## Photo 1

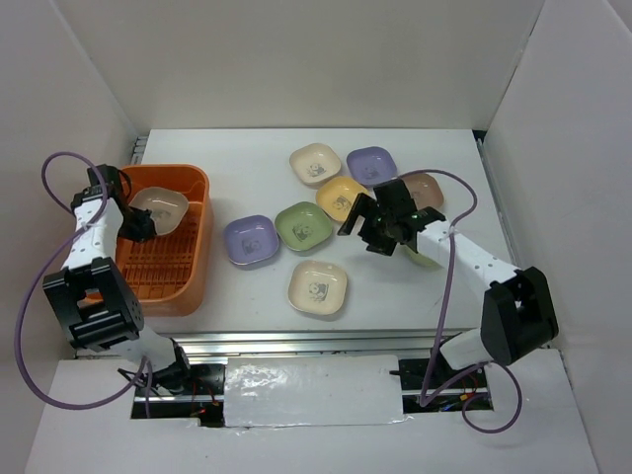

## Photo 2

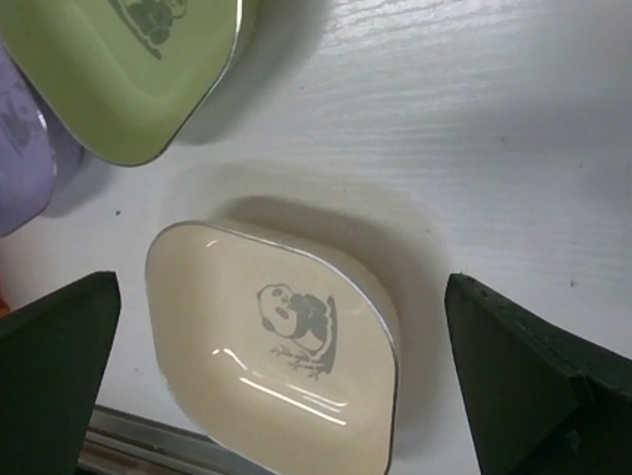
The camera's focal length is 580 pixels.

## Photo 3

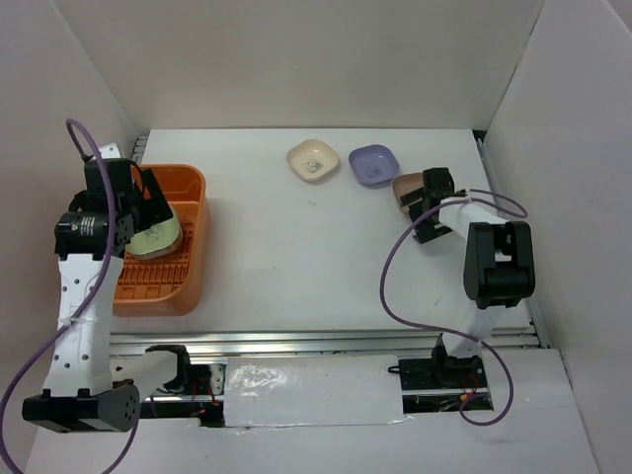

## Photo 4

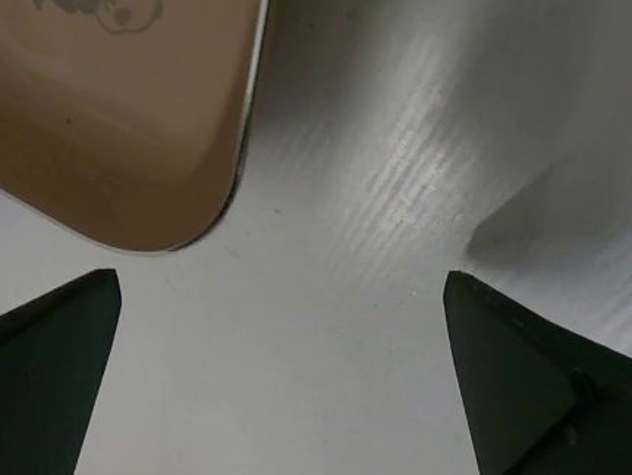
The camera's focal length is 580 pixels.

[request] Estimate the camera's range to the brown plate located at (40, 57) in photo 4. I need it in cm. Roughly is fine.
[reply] 17 cm.
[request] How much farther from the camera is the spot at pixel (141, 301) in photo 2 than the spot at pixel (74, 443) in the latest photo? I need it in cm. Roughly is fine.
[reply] 25 cm.
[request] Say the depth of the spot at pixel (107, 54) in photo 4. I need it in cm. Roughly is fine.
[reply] 16 cm.
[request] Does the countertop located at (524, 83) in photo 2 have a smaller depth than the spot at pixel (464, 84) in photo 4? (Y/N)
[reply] N.
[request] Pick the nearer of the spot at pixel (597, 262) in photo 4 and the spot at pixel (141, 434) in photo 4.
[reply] The spot at pixel (597, 262) in photo 4.
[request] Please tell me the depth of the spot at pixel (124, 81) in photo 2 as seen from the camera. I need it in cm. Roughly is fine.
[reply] 30 cm.
